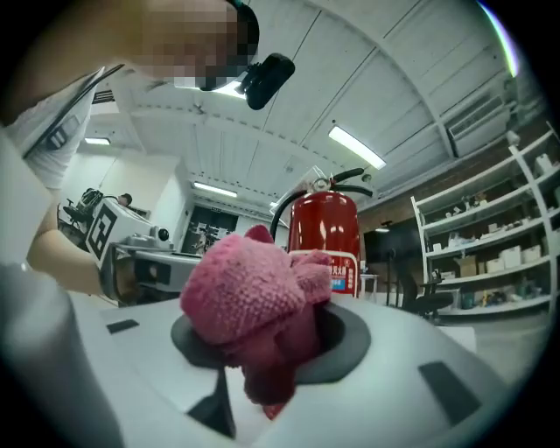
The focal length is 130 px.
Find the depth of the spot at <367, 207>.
130.2 in
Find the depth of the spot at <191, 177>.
135.2 in
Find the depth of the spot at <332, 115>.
65.0 in
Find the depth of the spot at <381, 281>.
94.8 in
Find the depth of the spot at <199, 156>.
108.8 in
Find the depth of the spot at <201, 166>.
123.7 in
